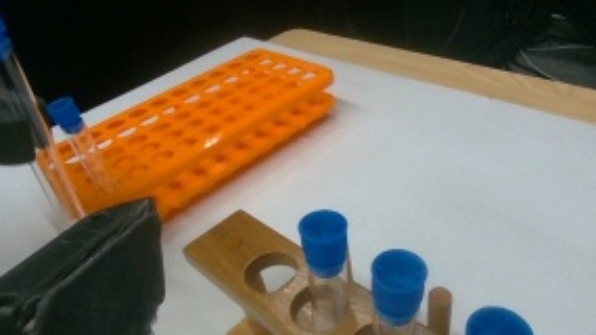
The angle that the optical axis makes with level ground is 35°.
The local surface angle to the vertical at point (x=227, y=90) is 89°.
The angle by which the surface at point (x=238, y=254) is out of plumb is 89°.
